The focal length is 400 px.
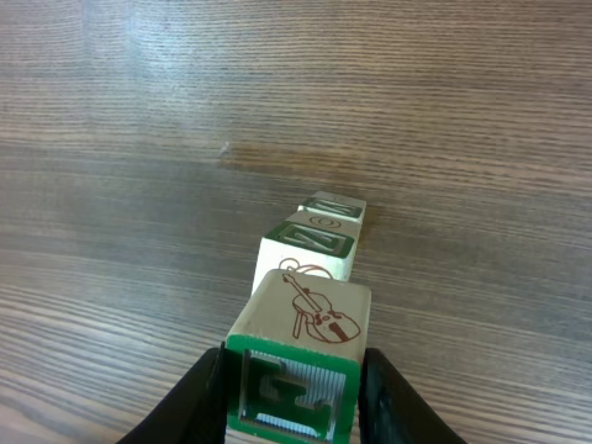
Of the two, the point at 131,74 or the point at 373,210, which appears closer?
the point at 373,210

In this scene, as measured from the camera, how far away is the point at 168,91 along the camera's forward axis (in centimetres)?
26.5

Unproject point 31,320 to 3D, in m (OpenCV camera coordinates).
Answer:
(-0.226, 0.084, 0.338)

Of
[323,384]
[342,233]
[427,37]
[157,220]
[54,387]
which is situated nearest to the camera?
[323,384]

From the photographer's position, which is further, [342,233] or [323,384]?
[342,233]

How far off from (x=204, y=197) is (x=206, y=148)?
34 mm

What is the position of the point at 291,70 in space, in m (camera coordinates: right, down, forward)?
(-0.003, -0.092, 0.243)

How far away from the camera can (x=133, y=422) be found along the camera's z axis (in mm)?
333

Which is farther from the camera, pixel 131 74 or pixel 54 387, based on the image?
pixel 54 387

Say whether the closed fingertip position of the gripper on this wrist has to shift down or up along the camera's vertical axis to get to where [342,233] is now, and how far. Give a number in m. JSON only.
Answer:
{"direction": "up", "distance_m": 0.030}

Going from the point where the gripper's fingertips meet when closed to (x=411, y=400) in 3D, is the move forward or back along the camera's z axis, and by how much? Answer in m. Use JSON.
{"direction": "back", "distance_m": 0.027}

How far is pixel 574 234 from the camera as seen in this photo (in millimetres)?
222

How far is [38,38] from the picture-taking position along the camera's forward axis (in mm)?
281

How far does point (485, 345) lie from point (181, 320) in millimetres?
209

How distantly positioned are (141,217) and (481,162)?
0.229m

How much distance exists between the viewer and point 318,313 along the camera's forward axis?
0.097 m

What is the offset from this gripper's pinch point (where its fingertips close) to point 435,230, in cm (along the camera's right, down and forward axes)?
(8.5, -3.0, 14.5)

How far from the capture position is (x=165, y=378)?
31.5cm

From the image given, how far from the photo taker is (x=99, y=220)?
0.300m

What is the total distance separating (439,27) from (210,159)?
6.25 inches

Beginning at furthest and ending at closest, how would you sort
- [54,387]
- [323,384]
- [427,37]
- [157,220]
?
1. [54,387]
2. [157,220]
3. [427,37]
4. [323,384]

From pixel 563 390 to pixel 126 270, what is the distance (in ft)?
0.998

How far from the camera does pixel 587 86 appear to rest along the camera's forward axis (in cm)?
20.6

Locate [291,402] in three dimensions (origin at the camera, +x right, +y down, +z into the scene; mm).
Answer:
(-1, 40, 88)

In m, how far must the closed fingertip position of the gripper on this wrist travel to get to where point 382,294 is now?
0.172

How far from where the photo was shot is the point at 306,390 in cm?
8.6

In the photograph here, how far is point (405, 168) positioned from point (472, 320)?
0.103 m
